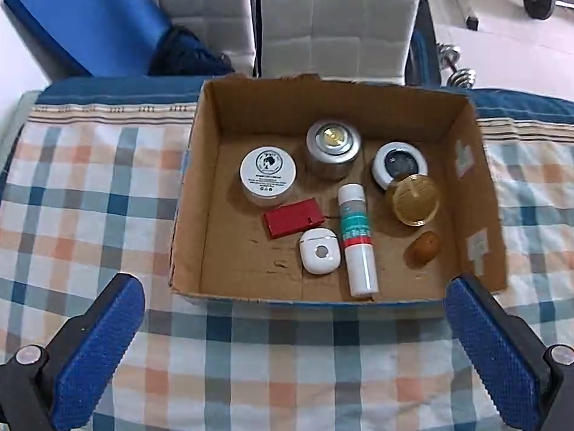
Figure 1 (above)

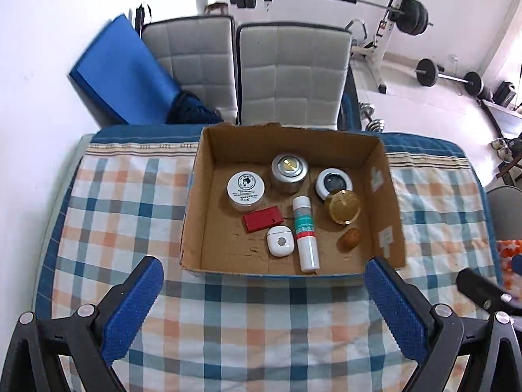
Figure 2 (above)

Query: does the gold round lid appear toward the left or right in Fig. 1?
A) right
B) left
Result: A) right
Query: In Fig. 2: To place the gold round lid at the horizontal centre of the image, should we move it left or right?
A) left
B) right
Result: A) left
